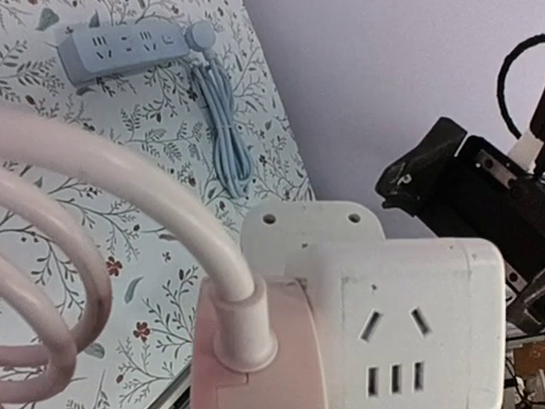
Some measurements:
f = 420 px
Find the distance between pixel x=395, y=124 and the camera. Around 28.3 inches.
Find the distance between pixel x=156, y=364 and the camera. Around 13.7 inches.
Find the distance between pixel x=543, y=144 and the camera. Around 8.7 inches.
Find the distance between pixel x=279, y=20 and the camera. Around 29.3 inches.
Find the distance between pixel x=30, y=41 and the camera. Around 11.9 inches.
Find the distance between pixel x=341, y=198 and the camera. Around 31.4 inches.
